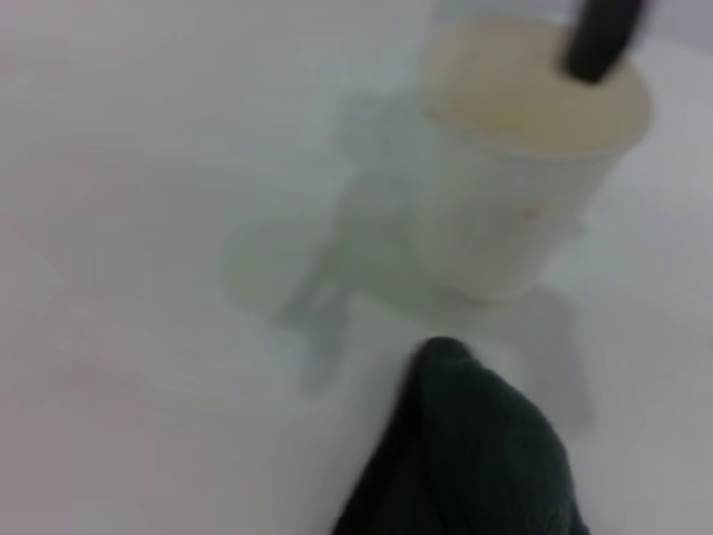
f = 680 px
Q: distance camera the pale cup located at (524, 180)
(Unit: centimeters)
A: 20.4
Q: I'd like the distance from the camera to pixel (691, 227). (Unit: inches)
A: 11.6
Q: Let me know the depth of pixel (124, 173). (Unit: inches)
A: 10.9
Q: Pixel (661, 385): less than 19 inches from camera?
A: yes
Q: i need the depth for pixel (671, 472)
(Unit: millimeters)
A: 222
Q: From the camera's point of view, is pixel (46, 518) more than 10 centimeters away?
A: yes
